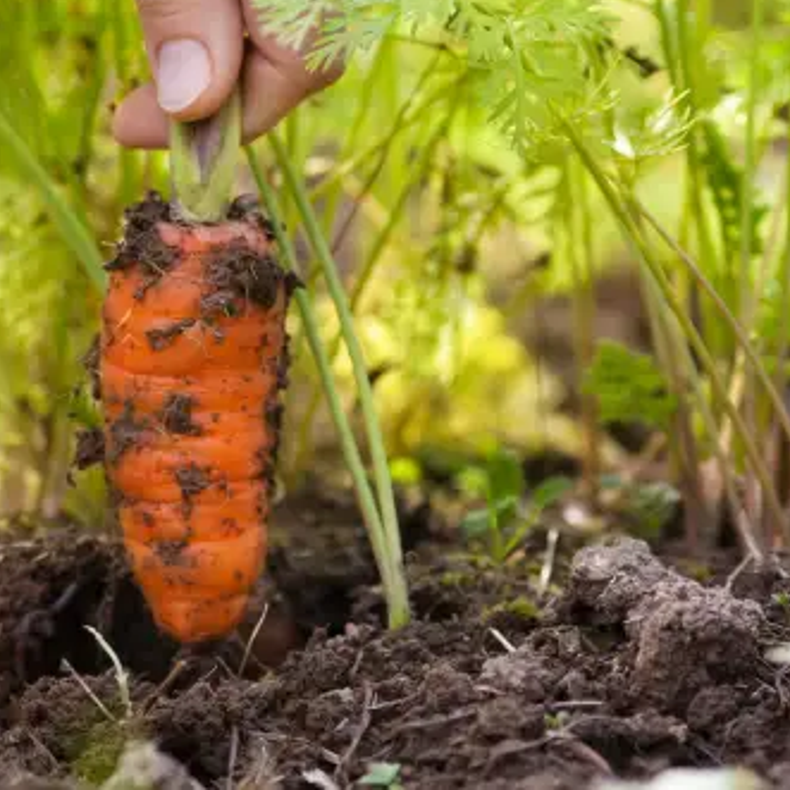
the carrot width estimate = 38mm
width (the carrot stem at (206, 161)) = 13mm
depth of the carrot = 496mm
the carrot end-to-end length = 88mm
